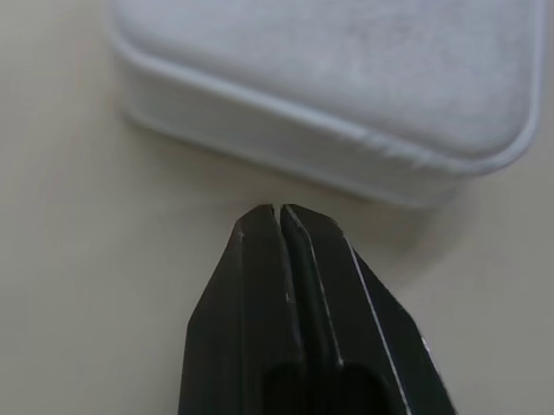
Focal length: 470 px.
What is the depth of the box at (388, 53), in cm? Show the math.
Real size: about 8.2 cm
Edges: (115, 53), (542, 53)
Apparent size = 542 - 115 = 427 px
Distance from the camera = focal length * real size / apparent size = 470 * 8.2 / 427 = 9.0 cm
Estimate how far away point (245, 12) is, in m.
0.08
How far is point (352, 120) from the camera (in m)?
0.08
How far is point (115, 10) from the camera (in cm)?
8.3
